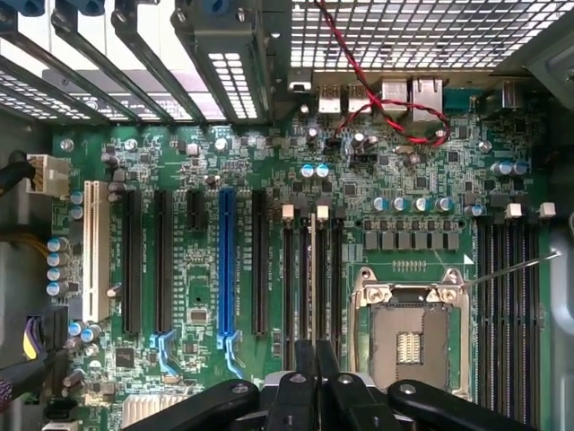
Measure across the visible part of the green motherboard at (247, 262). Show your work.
True span ~ 29.2 cm
Edge pixels: (69, 264), (524, 259)
Span in the image = sqrt((524 - 69)**2 + (264 - 259)**2) = 455 px
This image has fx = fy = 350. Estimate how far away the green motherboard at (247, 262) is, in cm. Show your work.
Depth = focal length * true span / span in the image = 350 * 29.2 / 455 = 22.5 cm
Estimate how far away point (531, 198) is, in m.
0.226
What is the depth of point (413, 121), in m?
0.200
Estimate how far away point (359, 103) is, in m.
0.213
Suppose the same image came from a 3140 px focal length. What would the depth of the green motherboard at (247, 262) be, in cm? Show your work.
Depth = focal length * true span / span in the image = 3140 * 29.2 / 455 = 201.5 cm
